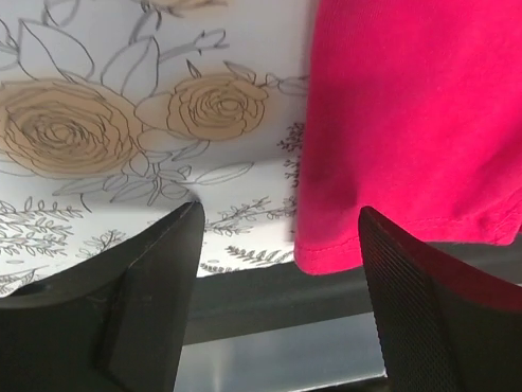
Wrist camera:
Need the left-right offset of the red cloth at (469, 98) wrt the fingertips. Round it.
Close to 0.06 meters right.
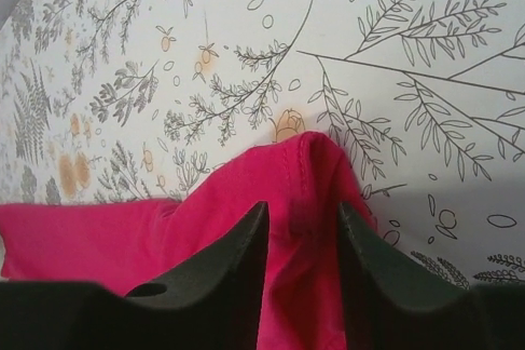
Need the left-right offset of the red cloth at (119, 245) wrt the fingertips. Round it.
Close to 0.13 meters left.
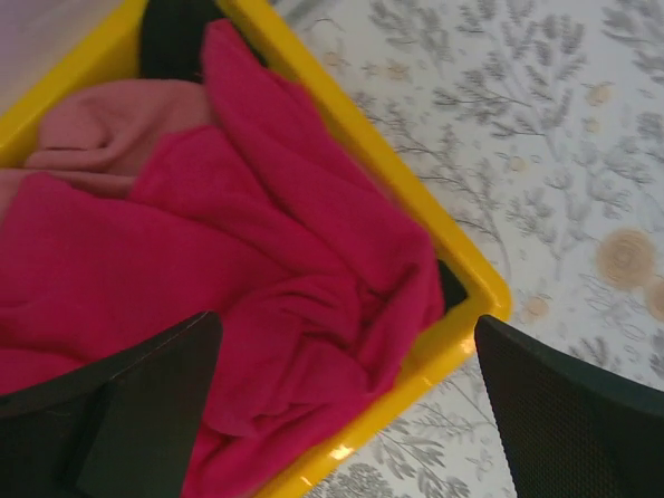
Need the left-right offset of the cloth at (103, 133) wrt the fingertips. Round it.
Close to 0.12 meters left.
